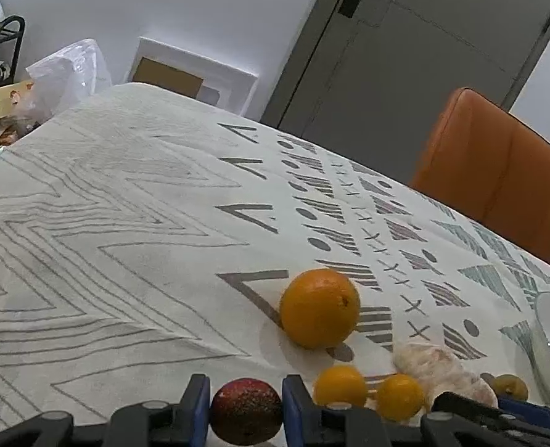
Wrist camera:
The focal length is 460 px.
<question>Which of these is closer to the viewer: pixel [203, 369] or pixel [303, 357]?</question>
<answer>pixel [203, 369]</answer>
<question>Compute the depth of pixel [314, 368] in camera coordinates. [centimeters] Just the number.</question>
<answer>22.7</answer>
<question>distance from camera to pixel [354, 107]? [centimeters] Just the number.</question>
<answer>174.2</answer>
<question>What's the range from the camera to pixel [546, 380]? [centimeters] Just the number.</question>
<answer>28.8</answer>
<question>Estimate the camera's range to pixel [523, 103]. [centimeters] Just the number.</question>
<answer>165.7</answer>
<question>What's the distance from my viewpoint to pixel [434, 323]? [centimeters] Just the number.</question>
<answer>29.9</answer>
